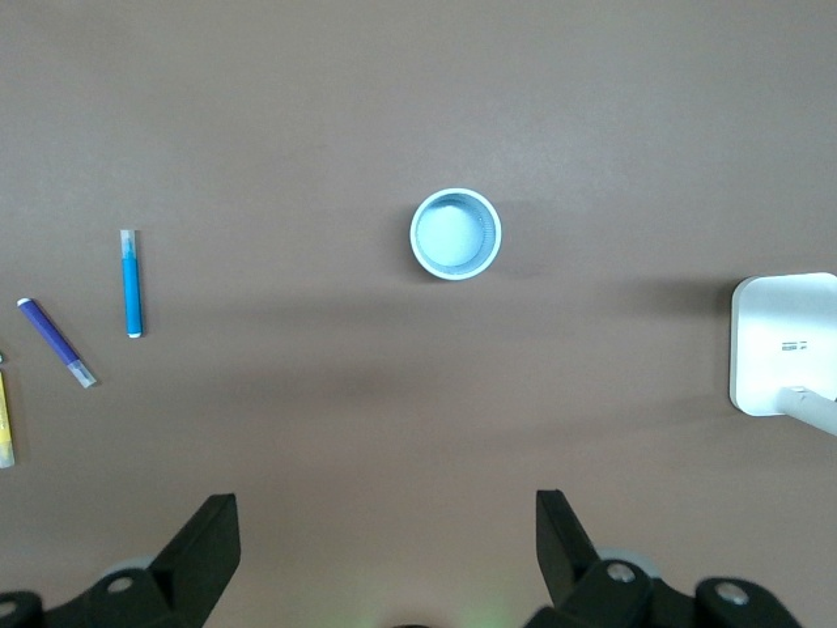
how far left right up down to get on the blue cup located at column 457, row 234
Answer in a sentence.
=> Adjust 55mm to the right and 103mm up.
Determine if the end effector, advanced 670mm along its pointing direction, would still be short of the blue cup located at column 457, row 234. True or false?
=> false
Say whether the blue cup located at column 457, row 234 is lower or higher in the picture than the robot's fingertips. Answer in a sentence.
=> The blue cup located at column 457, row 234 is higher in the picture.
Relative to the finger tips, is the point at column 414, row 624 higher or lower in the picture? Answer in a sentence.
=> In the picture, the point at column 414, row 624 appears lower than the finger tips.
